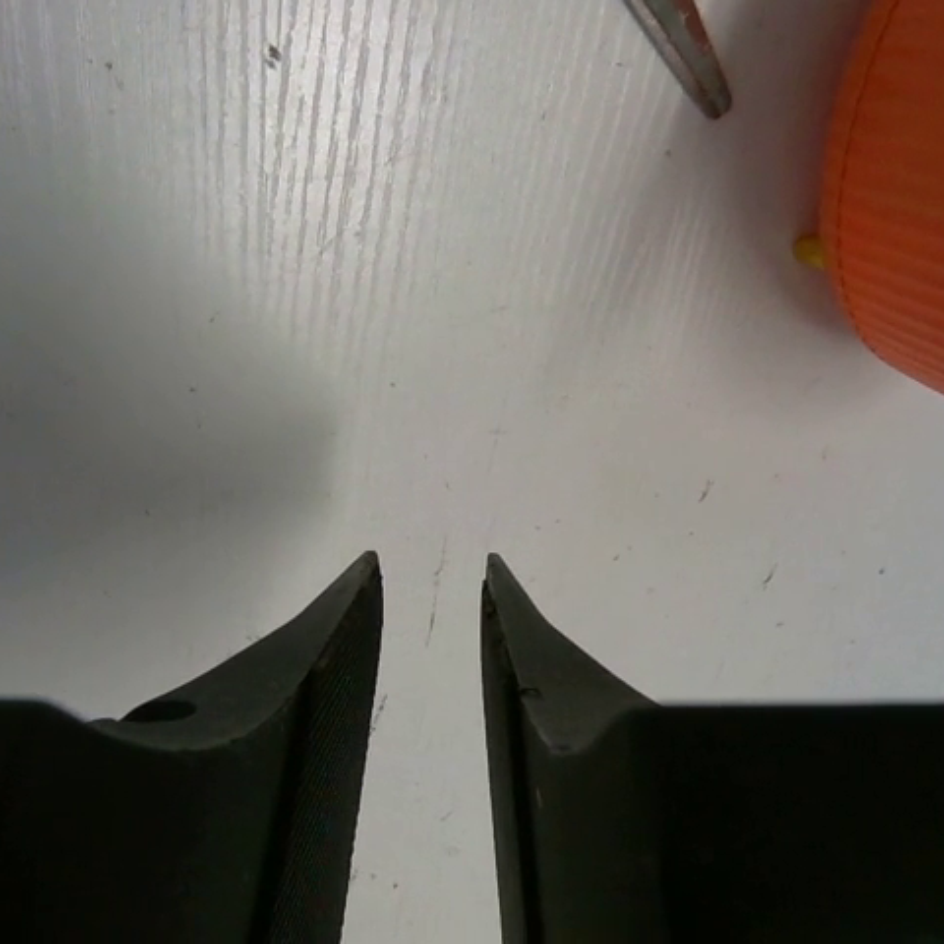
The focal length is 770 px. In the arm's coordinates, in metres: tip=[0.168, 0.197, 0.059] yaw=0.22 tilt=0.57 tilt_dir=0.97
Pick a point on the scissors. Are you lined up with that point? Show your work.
Scissors: at (673, 28)
Spot straight below the gripper: (350, 460)
Gap right in the image: about 0.080 m
Gap up in the image: about 0.093 m
Image right, in the arm's axes = (cos(yaw), sin(yaw)) = (cos(0.22), sin(0.22)) = (0.976, 0.218)
Image up, in the arm's axes = (-sin(yaw), cos(yaw)) = (-0.218, 0.976)
Move = gap right * image right + gap up * image up = 0.080 * (0.976, 0.218) + 0.093 * (-0.218, 0.976) = (0.058, 0.108) m
Target = tip + move = (0.168, 0.197) + (0.058, 0.108) = (0.226, 0.305) m
Length of the move = sqrt(0.058^2 + 0.108^2) = 0.123 m
Lined up (within 0.02 m)? 0.123 >= 0.02, so no
